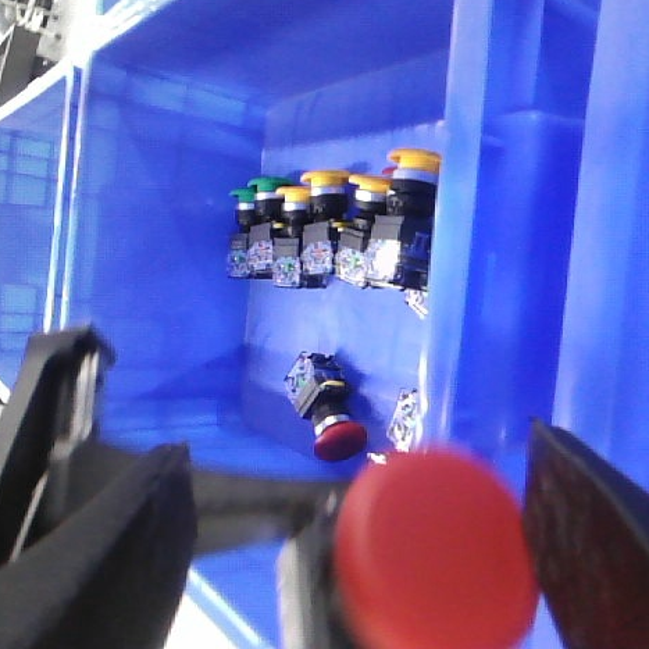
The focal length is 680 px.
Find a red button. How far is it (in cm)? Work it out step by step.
Location: (430, 552)
Endpoints: (335, 549), (527, 549)
Apparent size = 527 − 335 = 192 px
Physical size ≈ 3.1 cm
Distance from the camera = focal length × physical size / apparent size = 680 × 3.1 / 192 = 11.0 cm
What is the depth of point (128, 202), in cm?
55.2
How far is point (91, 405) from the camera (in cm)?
15.9
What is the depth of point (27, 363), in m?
0.155
